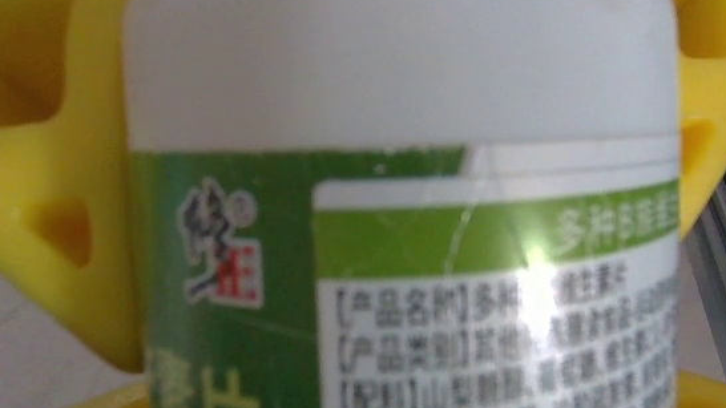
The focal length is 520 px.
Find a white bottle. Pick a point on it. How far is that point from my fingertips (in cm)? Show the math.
Where the fingertips would meet: at (422, 370), depth ≈ 9.3 cm
White bottle: at (400, 59), depth ≈ 3.9 cm
Ahead = object depth − fingertip depth = 3.9 − 9.3 = -5.4 cm
Right of the fingertips ≈ -0.2 cm
Down from the fingertips ≈ -4.4 cm
Straight-line distance = √(ahead² + right² + down²) = √((-5.4)² + (-0.2)² + (-4.4)²) = 7.0 cm
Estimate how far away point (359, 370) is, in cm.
3.9
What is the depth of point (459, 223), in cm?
4.0
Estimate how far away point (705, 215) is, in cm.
42.3
